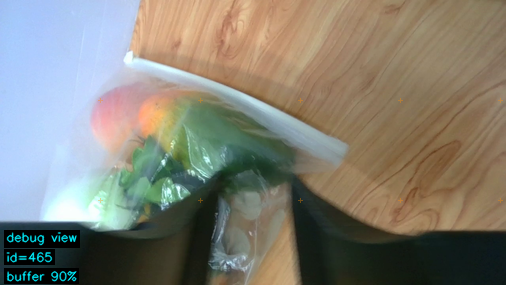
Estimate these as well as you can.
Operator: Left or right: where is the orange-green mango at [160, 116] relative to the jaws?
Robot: Left.
